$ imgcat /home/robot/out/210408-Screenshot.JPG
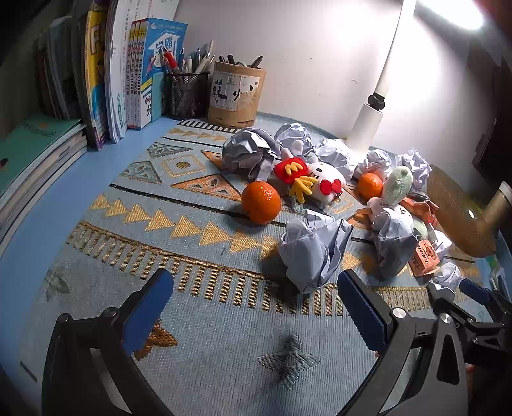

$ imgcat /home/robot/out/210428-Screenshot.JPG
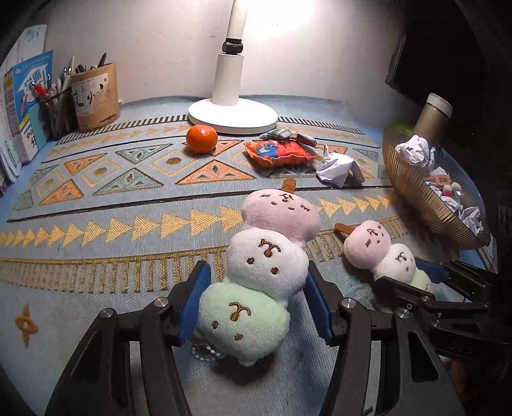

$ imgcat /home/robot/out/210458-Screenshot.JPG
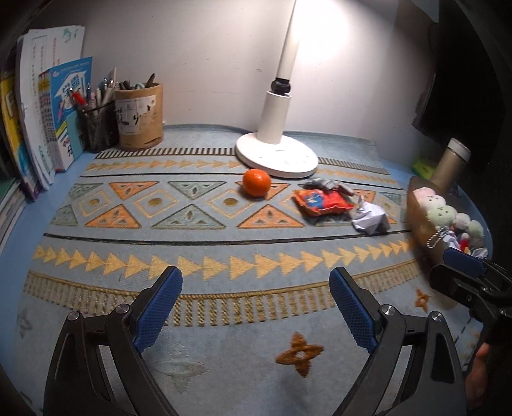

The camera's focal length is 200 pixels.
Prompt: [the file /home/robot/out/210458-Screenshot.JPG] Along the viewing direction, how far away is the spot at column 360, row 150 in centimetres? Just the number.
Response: 46.4

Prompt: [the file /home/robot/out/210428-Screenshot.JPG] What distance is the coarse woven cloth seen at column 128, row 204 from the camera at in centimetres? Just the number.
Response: 16.2

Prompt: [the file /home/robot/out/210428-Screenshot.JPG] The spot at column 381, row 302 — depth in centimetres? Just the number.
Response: 13.5

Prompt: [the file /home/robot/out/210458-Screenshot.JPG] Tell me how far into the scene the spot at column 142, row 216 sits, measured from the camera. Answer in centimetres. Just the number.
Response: 21.2

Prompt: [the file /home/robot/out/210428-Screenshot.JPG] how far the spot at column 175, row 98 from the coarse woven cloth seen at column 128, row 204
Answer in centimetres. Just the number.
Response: 30.3

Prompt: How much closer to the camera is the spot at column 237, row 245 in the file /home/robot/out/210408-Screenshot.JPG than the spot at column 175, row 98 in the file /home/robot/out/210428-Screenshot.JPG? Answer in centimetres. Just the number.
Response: 17.7

